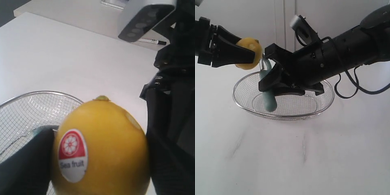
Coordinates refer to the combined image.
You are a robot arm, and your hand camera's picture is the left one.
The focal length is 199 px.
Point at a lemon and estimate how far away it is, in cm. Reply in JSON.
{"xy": [106, 150], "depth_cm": 9.4}
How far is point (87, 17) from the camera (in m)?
0.897
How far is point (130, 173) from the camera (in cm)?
9.5
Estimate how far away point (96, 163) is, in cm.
9.3
